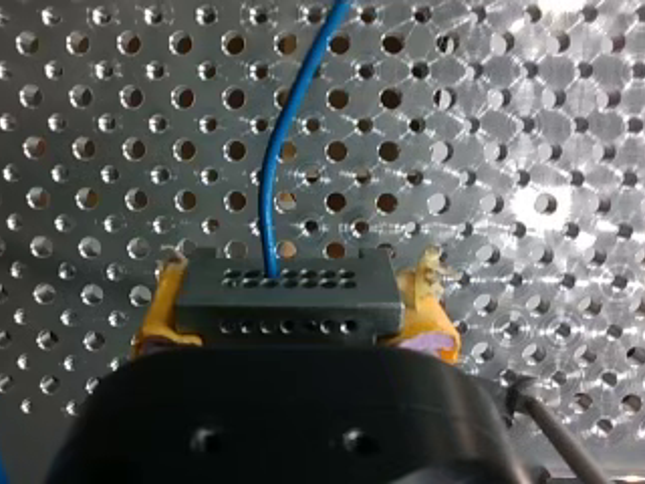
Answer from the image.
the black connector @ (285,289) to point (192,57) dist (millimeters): 149
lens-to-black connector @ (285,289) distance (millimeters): 116
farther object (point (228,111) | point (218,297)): point (228,111)
